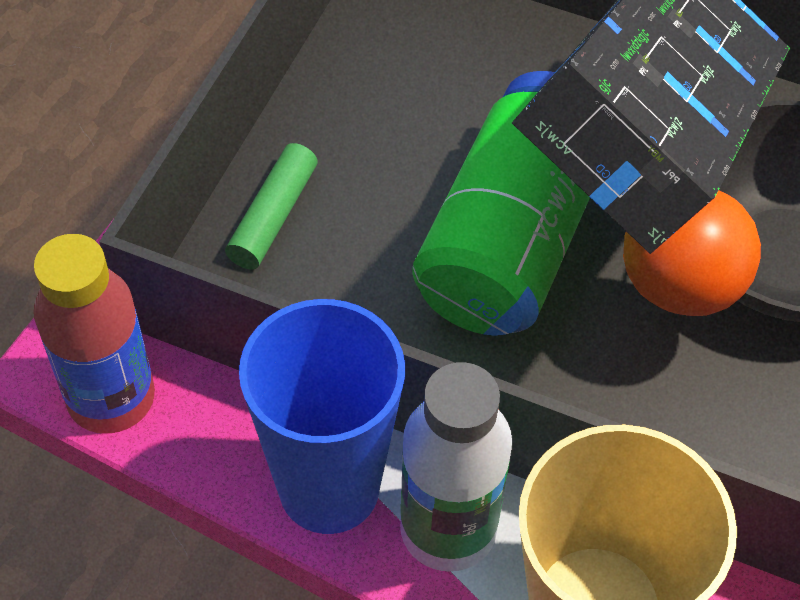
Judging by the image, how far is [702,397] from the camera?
733 mm

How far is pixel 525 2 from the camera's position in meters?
0.88

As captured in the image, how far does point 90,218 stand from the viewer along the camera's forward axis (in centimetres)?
154.6

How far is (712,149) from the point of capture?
0.63 metres

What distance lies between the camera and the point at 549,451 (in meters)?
0.61

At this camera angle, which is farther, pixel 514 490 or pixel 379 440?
pixel 514 490

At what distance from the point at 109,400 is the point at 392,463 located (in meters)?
0.14

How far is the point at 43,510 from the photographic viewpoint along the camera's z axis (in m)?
1.37

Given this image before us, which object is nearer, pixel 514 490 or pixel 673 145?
pixel 673 145

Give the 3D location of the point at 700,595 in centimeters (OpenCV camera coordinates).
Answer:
(11.7, 11.5, 57.7)

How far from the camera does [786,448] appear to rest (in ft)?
2.36

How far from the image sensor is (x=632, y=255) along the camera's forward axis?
2.240 ft

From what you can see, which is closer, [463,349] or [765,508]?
[765,508]

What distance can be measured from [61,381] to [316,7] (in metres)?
0.29

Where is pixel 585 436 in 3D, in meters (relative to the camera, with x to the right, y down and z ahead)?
(0.077, 0.057, 0.614)

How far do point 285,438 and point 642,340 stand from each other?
0.23m

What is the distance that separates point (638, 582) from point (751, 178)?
0.788 feet

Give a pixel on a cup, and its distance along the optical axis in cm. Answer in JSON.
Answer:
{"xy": [324, 394], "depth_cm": 68.1}
